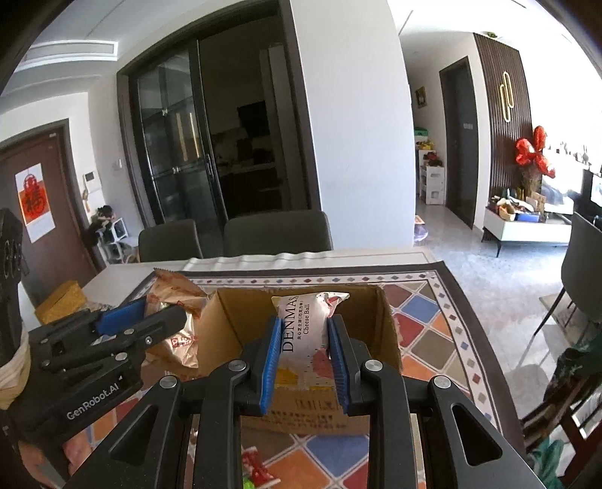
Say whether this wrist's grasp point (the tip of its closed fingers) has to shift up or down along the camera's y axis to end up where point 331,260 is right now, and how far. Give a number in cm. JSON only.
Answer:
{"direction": "up", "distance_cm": 3.2}

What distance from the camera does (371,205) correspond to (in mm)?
1365

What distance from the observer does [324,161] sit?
1.270 meters

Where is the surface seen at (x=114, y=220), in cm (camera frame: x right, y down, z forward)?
(-177.9, -35.8, 161.1)

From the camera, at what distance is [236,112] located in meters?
2.921

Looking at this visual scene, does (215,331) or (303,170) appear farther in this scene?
(303,170)

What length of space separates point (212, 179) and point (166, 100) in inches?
32.42

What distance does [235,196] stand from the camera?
344.0cm

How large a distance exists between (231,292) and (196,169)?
62.33 inches

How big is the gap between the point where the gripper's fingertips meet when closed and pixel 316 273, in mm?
481

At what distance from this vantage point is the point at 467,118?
6.483ft

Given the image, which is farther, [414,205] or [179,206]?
[179,206]

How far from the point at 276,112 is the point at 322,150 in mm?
491

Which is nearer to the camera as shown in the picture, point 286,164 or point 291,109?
point 291,109

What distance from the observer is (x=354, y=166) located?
126.1 centimetres

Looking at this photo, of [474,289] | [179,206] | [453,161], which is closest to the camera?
[474,289]

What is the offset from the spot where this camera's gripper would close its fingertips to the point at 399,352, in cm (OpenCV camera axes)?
(8.5, 4.9, 5.9)

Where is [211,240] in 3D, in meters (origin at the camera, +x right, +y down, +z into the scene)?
(-0.769, -0.151, 1.809)

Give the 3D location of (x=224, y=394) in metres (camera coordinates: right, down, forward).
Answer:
(-0.025, 0.043, 0.062)

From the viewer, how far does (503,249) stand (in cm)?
176.1

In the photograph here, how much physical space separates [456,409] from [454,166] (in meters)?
3.624

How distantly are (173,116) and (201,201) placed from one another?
29.49 inches

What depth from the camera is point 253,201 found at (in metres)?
3.434

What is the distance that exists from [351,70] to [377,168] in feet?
2.024

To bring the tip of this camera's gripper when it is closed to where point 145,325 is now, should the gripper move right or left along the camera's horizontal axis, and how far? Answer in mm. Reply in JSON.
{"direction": "left", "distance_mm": 95}

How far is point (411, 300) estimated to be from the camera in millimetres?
459

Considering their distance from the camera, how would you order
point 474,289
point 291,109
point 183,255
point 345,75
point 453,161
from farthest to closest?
point 453,161 → point 474,289 → point 291,109 → point 345,75 → point 183,255
